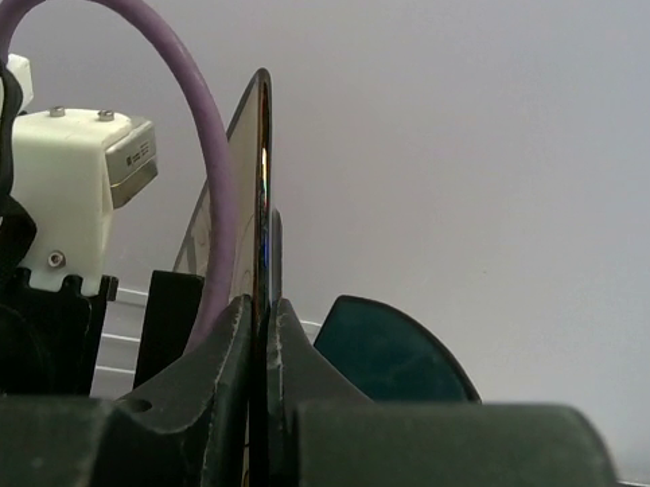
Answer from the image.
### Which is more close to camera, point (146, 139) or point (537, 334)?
Point (146, 139).

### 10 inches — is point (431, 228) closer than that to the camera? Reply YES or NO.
NO.

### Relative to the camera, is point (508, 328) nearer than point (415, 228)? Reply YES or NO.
NO.

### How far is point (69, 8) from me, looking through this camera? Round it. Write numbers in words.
Twelve inches.

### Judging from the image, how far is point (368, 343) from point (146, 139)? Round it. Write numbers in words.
Seven inches.

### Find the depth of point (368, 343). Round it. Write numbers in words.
Thirteen inches.

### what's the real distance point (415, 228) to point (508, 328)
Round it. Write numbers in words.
Six inches.

